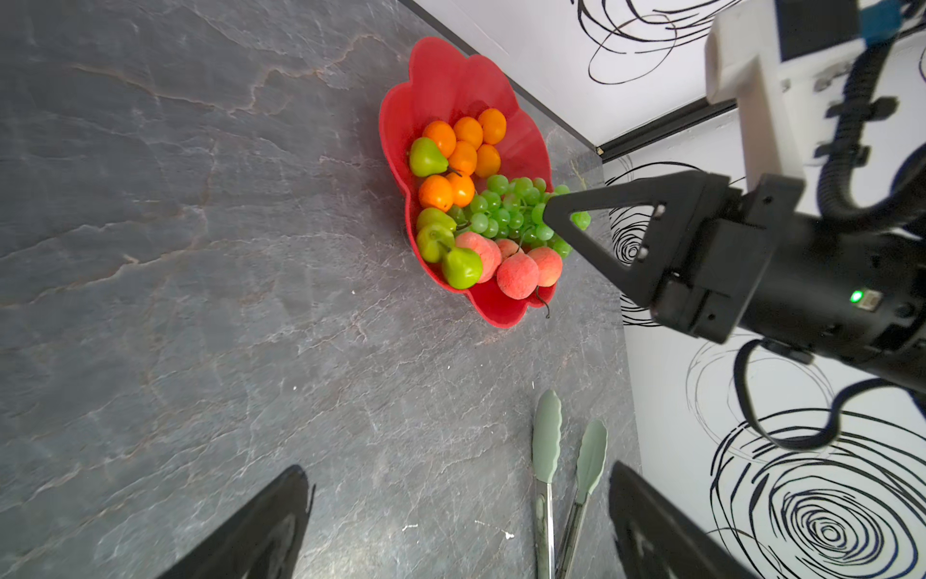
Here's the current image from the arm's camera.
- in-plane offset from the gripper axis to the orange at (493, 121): Right 4.0 cm / up 8.6 cm
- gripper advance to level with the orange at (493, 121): 32.2 cm
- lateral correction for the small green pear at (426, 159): Left
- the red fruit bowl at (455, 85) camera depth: 31.6 cm
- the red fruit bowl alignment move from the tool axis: Left 0.1 cm / up 11.6 cm
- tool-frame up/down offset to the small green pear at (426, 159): Up 5.8 cm
